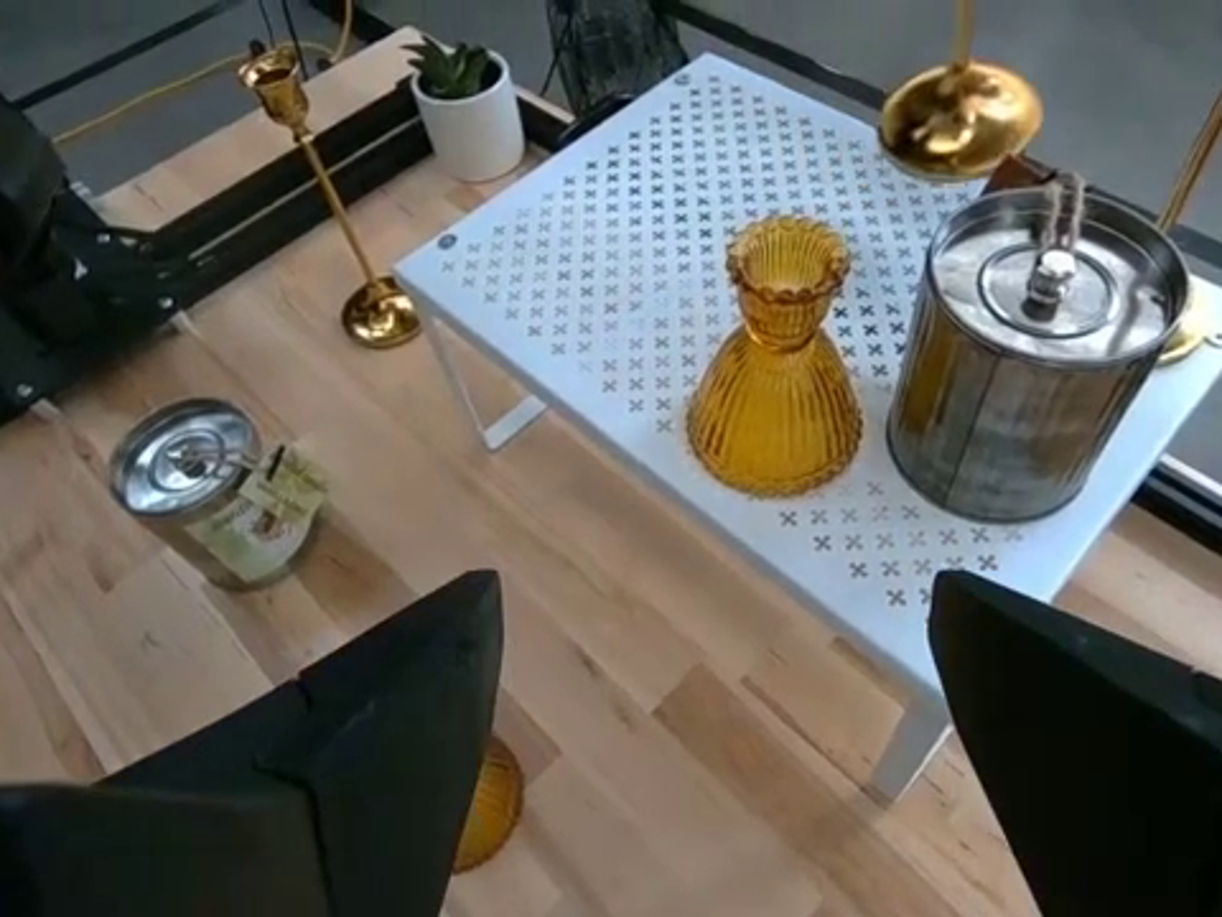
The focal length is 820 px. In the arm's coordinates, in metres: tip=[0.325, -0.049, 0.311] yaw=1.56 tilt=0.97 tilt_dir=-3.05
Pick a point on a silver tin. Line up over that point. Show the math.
Silver tin: pixel (1042, 327)
Spot straight below the gripper: (781, 897)
Gap right in the image ~ 0.094 m
Gap up in the image ~ 0.125 m
Image right, in the arm's axes = (cos(yaw), sin(yaw)) = (cos(1.56), sin(1.56)) = (0.011, 1.000)
Image up, in the arm's axes = (-sin(yaw), cos(yaw)) = (-1.000, 0.011)
Move = gap right * image right + gap up * image up = 0.094 * (0.011, 1.000) + 0.125 * (-1.000, 0.011) = (-0.124, 0.095) m
New position = tip + move = (0.325, -0.049) + (-0.124, 0.095) = (0.201, 0.046) m
Distance to move = sqrt((-0.124)**2 + 0.095**2) = 0.156 m
Already lined up (within 0.02 m)? 0.156 >= 0.02, so no
